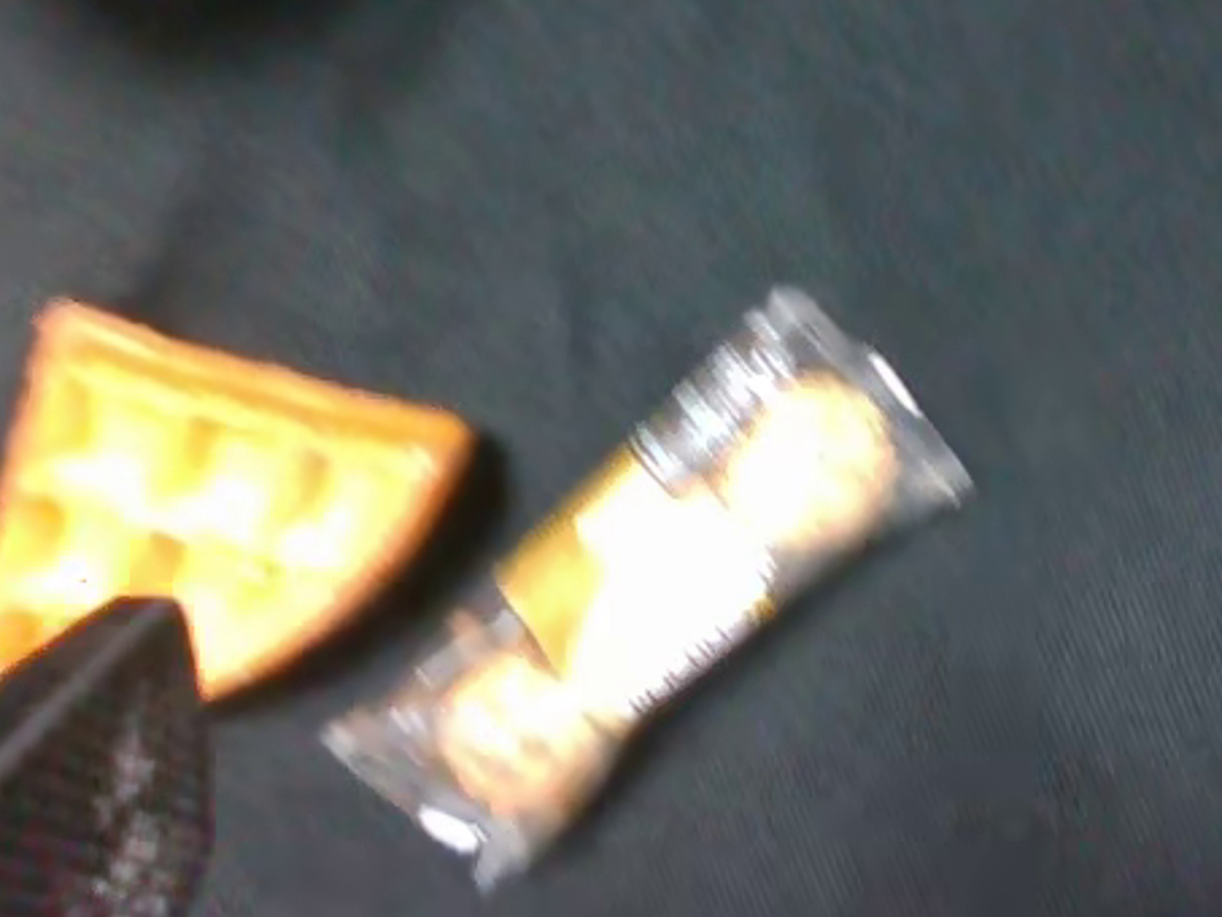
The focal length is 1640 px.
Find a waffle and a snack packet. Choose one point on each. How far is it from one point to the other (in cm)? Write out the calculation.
Waffle: at (184, 489), depth ≈ 32.1 cm
Snack packet: at (646, 581), depth ≈ 33.3 cm
Offset across the image ≈ 9.1 cm
Depth offset = 33.3 - 32.1 = 1.2 cm
Straight-line distance = √(offset across the image² + depth offset²) = √(9.1² + 1.2²) = 9.2 cm
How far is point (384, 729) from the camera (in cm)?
33.8
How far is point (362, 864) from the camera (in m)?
0.366
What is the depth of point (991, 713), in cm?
37.0
